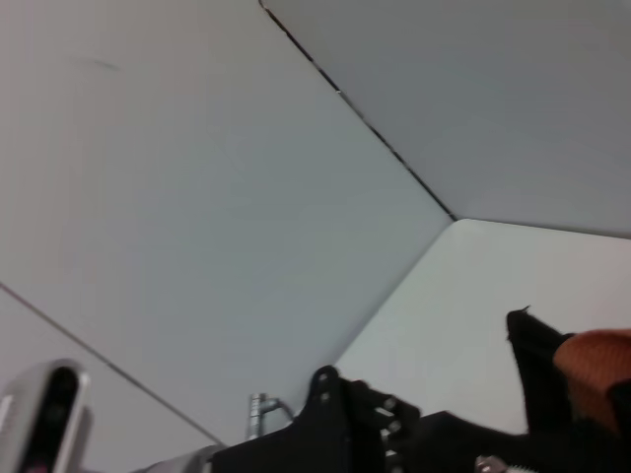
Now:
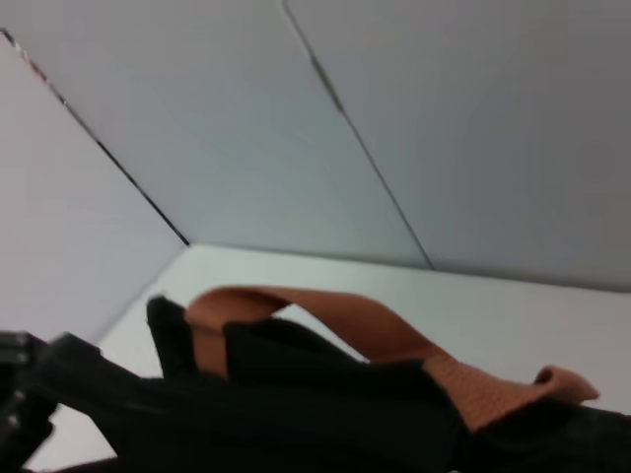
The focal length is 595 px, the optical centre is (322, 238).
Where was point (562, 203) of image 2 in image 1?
out of view
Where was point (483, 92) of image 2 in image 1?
out of view
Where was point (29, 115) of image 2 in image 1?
[307, 95]
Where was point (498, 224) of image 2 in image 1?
out of view
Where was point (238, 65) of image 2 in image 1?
[549, 24]
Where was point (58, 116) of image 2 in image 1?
[332, 93]
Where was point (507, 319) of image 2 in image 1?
out of view
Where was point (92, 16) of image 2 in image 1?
out of view
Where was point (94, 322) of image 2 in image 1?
[370, 293]
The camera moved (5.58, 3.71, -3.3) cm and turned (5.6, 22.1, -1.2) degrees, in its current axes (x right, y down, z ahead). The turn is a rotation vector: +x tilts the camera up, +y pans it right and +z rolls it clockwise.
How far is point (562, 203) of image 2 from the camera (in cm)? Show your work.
Match in image 1: out of view, so can't triangulate
Depth ≈ 39.3 cm
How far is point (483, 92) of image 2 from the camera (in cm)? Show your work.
Match in image 1: out of view, so can't triangulate
Depth ≈ 35.9 cm
